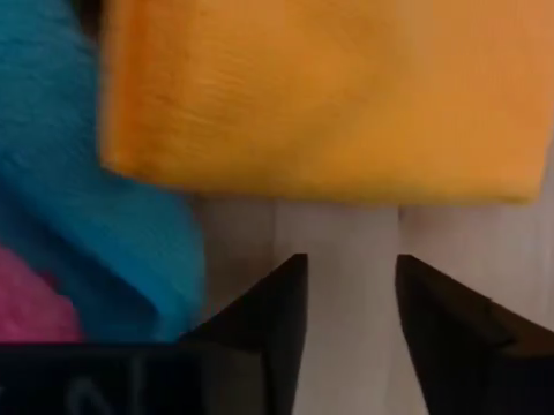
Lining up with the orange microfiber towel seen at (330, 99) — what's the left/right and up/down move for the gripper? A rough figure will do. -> left: 9 mm / up: 51 mm
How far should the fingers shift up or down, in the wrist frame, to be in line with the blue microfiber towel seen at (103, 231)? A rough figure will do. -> up: 28 mm
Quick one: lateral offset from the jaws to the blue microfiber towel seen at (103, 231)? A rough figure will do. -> left: 52 mm
